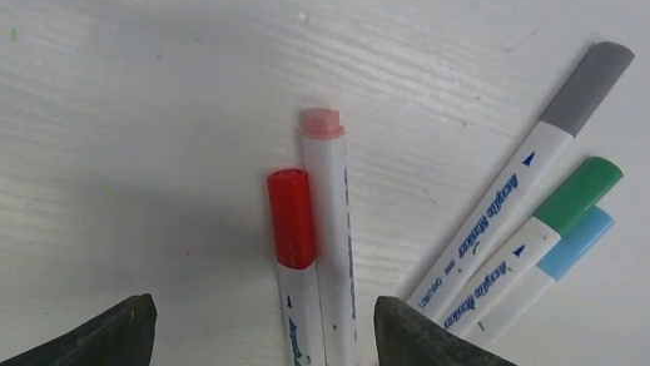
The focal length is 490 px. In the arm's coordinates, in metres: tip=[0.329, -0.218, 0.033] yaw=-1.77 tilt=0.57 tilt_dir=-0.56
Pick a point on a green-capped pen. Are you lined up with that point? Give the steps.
Green-capped pen: pixel (579, 193)
Where the gripper would land: (252, 279)
Offset right in the image ~ 0.117 m
Offset up in the image ~ 0.025 m
Image right, in the arm's axes = (cos(yaw), sin(yaw)) = (cos(-1.77), sin(-1.77)) = (-0.198, -0.980)
Image up, in the arm's axes = (-sin(yaw), cos(yaw)) = (0.980, -0.198)
Move = offset right * image right + offset up * image up = 0.117 * (-0.198, -0.980) + 0.025 * (0.980, -0.198) = (0.001, -0.120) m
Target = tip + move = (0.329, -0.218) + (0.001, -0.120) = (0.330, -0.338) m
Distance to move = sqrt(0.001**2 + (-0.120)**2) = 0.120 m
Lined up (within 0.02 m)? 0.120 >= 0.02, so no
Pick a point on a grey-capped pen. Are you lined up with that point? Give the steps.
Grey-capped pen: pixel (542, 152)
Where the gripper would land: (252, 279)
Offset right in the image ~ 0.098 m
Offset up in the image ~ 0.040 m
Image right, in the arm's axes = (cos(yaw), sin(yaw)) = (cos(-1.77), sin(-1.77)) = (-0.198, -0.980)
Image up, in the arm's axes = (-sin(yaw), cos(yaw)) = (0.980, -0.198)
Move = offset right * image right + offset up * image up = 0.098 * (-0.198, -0.980) + 0.040 * (0.980, -0.198) = (0.020, -0.104) m
Target = tip + move = (0.329, -0.218) + (0.020, -0.104) = (0.349, -0.322) m
Distance to move = sqrt(0.020**2 + (-0.104)**2) = 0.106 m
Lined up (within 0.02 m)? 0.106 >= 0.02, so no
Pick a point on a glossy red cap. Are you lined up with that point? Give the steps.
Glossy red cap: pixel (291, 219)
Where the gripper would land: (252, 279)
Offset right in the image ~ 0.011 m
Offset up in the image ~ 0.023 m
Image right, in the arm's axes = (cos(yaw), sin(yaw)) = (cos(-1.77), sin(-1.77)) = (-0.198, -0.980)
Image up, in the arm's axes = (-sin(yaw), cos(yaw)) = (0.980, -0.198)
Move = offset right * image right + offset up * image up = 0.011 * (-0.198, -0.980) + 0.023 * (0.980, -0.198) = (0.020, -0.015) m
Target = tip + move = (0.329, -0.218) + (0.020, -0.015) = (0.349, -0.233) m
Distance to move = sqrt(0.020**2 + (-0.015)**2) = 0.025 m
Lined up (within 0.02 m)? 0.025 >= 0.02, so no
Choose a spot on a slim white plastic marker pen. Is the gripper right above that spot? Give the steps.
Slim white plastic marker pen: pixel (303, 360)
Where the gripper would land: (252, 279)
Offset right in the image ~ 0.017 m
Offset up in the image ~ -0.033 m
Image right, in the arm's axes = (cos(yaw), sin(yaw)) = (cos(-1.77), sin(-1.77)) = (-0.198, -0.980)
Image up, in the arm's axes = (-sin(yaw), cos(yaw)) = (0.980, -0.198)
Move = offset right * image right + offset up * image up = 0.017 * (-0.198, -0.980) + (-0.033) * (0.980, -0.198) = (-0.036, -0.010) m
Target = tip + move = (0.329, -0.218) + (-0.036, -0.010) = (0.293, -0.228) m
Distance to move = sqrt((-0.036)**2 + (-0.010)**2) = 0.037 m
Lined up (within 0.02 m)? 0.037 >= 0.02, so no
